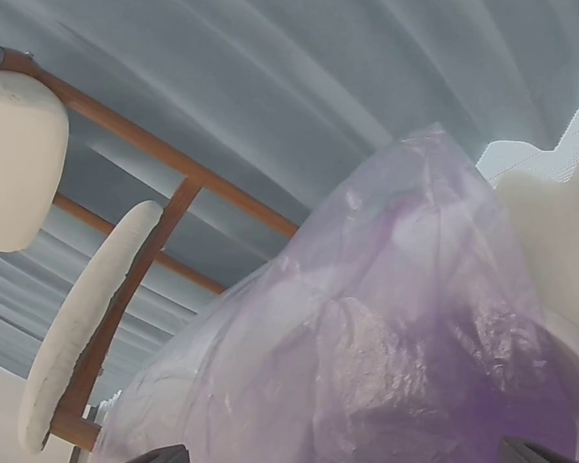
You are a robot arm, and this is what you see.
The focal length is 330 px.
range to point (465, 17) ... 349 mm.
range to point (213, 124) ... 526 mm.
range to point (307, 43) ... 419 mm.
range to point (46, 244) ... 852 mm.
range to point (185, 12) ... 473 mm.
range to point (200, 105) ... 512 mm.
